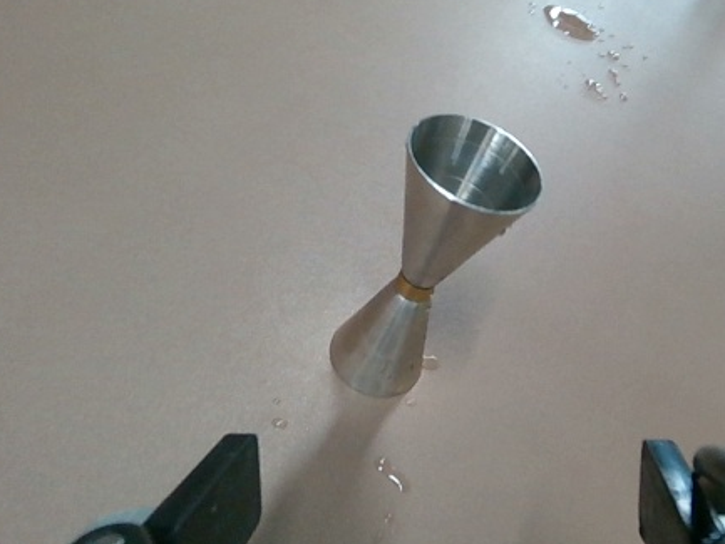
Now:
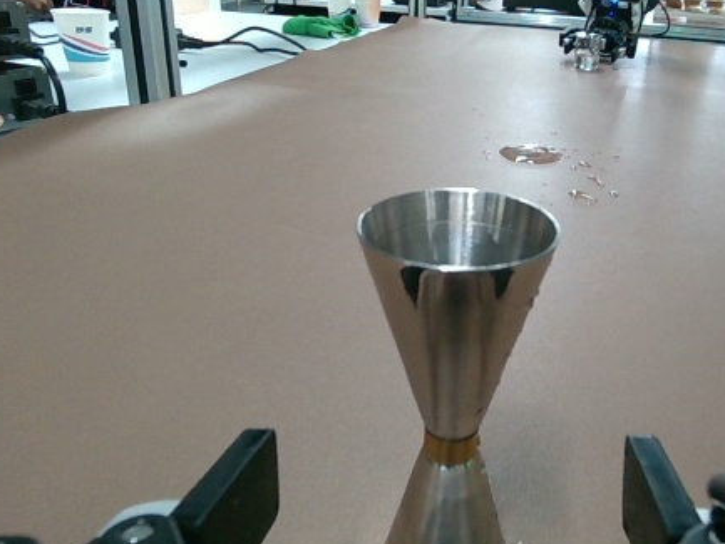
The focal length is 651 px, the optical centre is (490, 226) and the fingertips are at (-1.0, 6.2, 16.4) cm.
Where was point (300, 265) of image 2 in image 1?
[336, 66]
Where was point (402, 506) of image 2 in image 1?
[364, 309]
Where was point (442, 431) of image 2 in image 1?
[411, 276]
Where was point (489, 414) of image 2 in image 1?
[446, 278]
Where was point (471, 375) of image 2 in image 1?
[445, 259]
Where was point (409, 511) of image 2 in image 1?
[368, 315]
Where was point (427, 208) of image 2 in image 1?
[462, 128]
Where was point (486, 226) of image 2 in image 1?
[498, 159]
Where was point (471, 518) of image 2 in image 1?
[408, 336]
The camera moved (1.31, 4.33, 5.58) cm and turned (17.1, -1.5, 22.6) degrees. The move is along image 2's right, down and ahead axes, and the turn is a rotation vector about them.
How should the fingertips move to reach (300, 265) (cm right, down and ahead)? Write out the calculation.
Same point in image 1: (336, 66)
Lens distortion: small
With the camera's turn undone = (336, 66) rotated by (-17.1, 1.5, -22.6) degrees = (345, 325)
Disparity in y = 325 − 265 = 60 px
Pixels from centre = 325 − 226 = 99 px
Depth = (focal length × move down − pixels from centre × move ahead) / disparity = (651 × 4.33 − 99 × 5.58) / 60 = (2818.83 − 552.42) / 60 = 2266.41 / 60 = 37.8 cm
Right of the camera = (x − centre x) × depth / focal length = (300 − 490) × 37.8 / 651 = -11.0 cm
Down from the camera = (y − centre y) × depth / focal length = (265 − 226) × 37.8 / 651 = 2.3 cm
Offset = (right, down, depth) − fingertips = (-11.0, 2.3, 37.8) − (-1.0, 6.2, 16.4) = (-10.0, -3.9, 21.4) cm
Between the fingers? no
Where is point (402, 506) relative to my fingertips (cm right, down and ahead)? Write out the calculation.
Same point in image 1: (364, 309)
Lens distortion: small
With the camera's turn undone = (364, 309) rotated by (-17.1, 1.5, -22.6) degrees = (456, 560)
Disparity in x = 456 − 402 = 54 px
Pixels from centre = 456 − 490 = -34 px
Depth = (focal length × move right − pixels from centre × move ahead) / disparity = (651 × 1.31 − (-34) × 5.58) / 54 = (852.81 − (-189.72)) / 54 = 1042.53 / 54 = 19.3 cm
Right of the camera = (x − centre x) × depth / focal length = (402 − 490) × 19.3 / 651 = -2.6 cm
Down from the camera = (y − centre y) × depth / focal length = (506 − 226) × 19.3 / 651 = 8.3 cm
Offset = (right, down, depth) − fingertips = (-2.6, 8.3, 19.3) − (-1.0, 6.2, 16.4) = (-1.6, 2.1, 2.9) cm
Between the fingers? no
